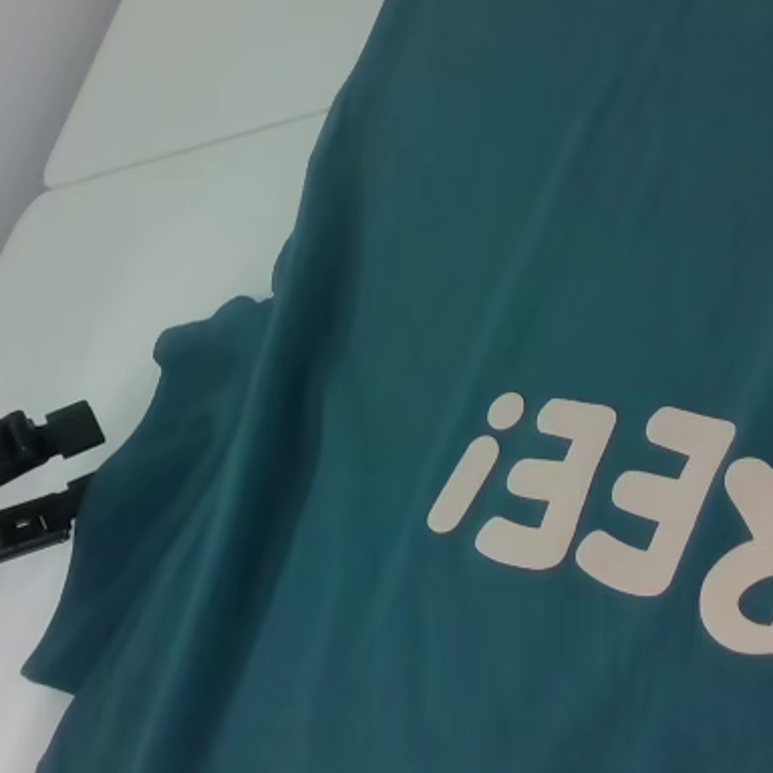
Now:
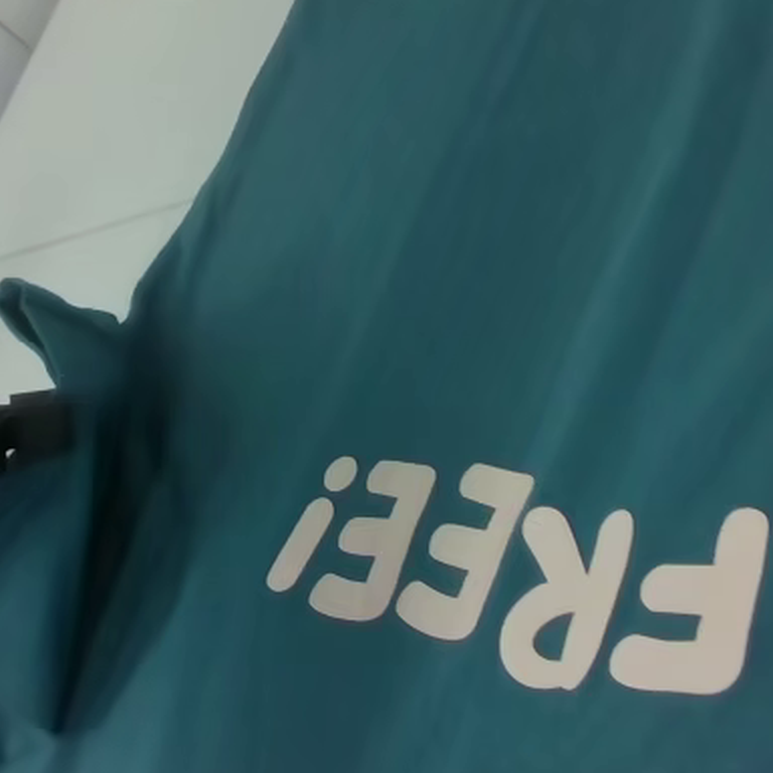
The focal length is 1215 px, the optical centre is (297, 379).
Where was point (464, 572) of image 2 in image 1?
[653, 524]
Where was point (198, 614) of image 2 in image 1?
[352, 552]
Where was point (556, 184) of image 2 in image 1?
[751, 100]
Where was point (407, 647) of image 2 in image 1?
[590, 601]
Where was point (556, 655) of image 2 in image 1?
[766, 619]
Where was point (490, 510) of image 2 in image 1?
[683, 458]
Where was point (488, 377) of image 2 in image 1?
[675, 313]
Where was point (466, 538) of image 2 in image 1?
[655, 487]
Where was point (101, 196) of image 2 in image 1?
[223, 106]
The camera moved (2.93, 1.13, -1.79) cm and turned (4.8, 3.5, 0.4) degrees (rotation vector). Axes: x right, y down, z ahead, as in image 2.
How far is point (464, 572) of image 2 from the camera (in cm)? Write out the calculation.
In image 1: (653, 524)
Lens distortion: small
Without the rotation = (653, 524) rotated by (-4.8, -3.5, -0.4) degrees = (579, 623)
Shift in x = 579 - 464 = 115 px
Pixels from centre = 579 - 297 = 282 px
Depth = (focal length × move right - pixels from centre × move ahead) / shift = (1215 × 2.93 - 282 × (-1.79)) / 115 = (3559.95 - (-504.78)) / 115 = 4064.73 / 115 = 35.3 cm
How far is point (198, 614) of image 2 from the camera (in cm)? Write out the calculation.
In image 1: (352, 552)
Lens distortion: small
Without the rotation = (352, 552) rotated by (-4.8, -3.5, -0.4) degrees = (280, 657)
Shift in x = 280 - 198 = 82 px
Pixels from centre = 280 - 297 = -17 px
Depth = (focal length × move right - pixels from centre × move ahead) / shift = (1215 × 2.93 - (-17) × (-1.79)) / 82 = (3559.95 - 30.43) / 82 = 3529.52 / 82 = 43.0 cm
